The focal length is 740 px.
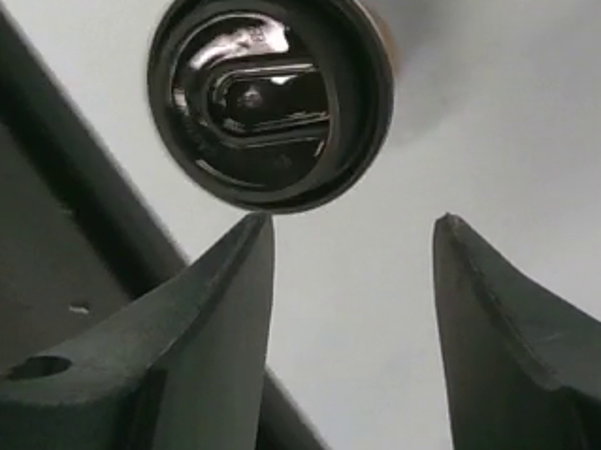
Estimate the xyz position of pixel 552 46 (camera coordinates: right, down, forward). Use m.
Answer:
(0.111, -0.078, 0.309)

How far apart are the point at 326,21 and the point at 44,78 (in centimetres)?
21.5

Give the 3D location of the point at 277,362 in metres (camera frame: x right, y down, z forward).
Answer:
(-0.011, 0.071, 0.400)

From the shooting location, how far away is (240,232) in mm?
137

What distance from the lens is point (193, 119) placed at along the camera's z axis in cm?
25.1

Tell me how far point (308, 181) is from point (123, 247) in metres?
0.19

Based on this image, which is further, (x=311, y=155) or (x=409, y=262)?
(x=409, y=262)

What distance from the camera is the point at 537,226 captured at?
337mm

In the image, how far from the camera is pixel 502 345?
87 mm

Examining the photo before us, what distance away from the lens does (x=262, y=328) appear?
0.477ft

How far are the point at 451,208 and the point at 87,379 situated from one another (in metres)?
0.29

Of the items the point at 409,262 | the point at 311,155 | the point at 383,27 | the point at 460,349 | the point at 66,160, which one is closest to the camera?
the point at 460,349

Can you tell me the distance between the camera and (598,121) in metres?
0.31

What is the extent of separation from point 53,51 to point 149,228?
104 millimetres

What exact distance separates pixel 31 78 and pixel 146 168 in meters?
0.08

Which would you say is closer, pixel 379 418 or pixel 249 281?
pixel 249 281

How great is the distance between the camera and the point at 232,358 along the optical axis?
112mm

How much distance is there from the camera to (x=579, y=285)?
1.113 feet

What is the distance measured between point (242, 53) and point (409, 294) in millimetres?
172

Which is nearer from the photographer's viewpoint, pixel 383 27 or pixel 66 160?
pixel 383 27

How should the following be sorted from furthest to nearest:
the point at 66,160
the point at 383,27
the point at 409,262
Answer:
1. the point at 66,160
2. the point at 409,262
3. the point at 383,27

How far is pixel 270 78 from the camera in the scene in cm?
24.0

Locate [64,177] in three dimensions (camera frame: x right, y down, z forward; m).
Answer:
(-0.126, -0.026, 0.405)
